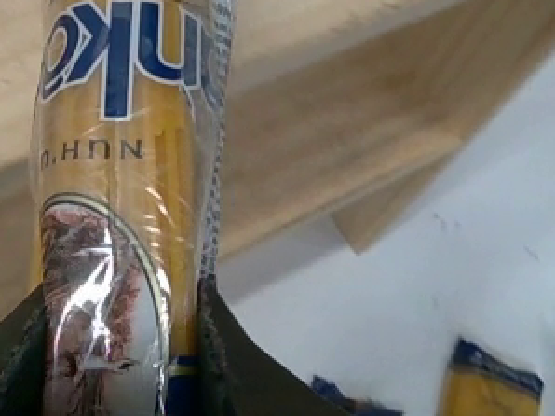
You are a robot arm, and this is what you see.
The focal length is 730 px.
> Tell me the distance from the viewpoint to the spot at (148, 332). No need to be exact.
I'd say 12 cm.
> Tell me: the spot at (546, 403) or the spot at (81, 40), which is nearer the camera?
That would be the spot at (81, 40).
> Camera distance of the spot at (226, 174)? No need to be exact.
It's 46 cm away.
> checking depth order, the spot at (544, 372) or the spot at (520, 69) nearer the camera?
The spot at (520, 69).
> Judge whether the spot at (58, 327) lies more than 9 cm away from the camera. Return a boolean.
True
